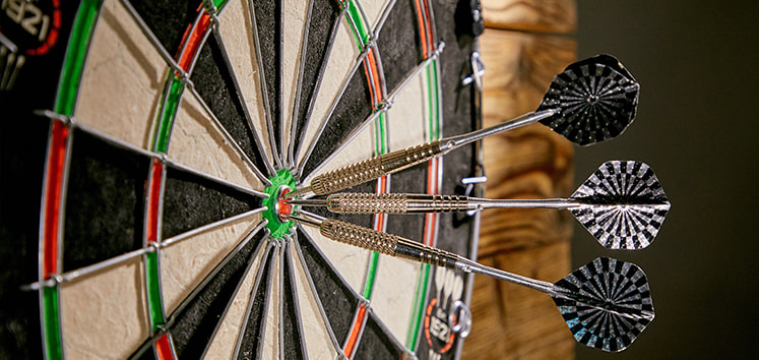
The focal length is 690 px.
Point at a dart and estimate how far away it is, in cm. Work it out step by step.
Position in the image: (592, 203)
Opposite edges: (291, 203), (669, 203)
Size in pixels = 669 - 291 = 378 px
True size ≈ 12.9 cm
Depth = focal length · true size / size in pixels = 690 · 12.9 / 378 = 23.5 cm
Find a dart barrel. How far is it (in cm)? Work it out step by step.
Position in the image: (395, 203)
Opposite edges: (328, 202), (468, 203)
Size in pixels = √((468 - 328)² + (203 - 202)²) = 140 px
True size ≈ 4.6 cm
Depth = focal length · true size / size in pixels = 690 · 4.6 / 140 = 22.7 cm
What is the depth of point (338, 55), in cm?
26.7
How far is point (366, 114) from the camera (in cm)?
28.2
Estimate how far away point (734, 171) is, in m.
0.340
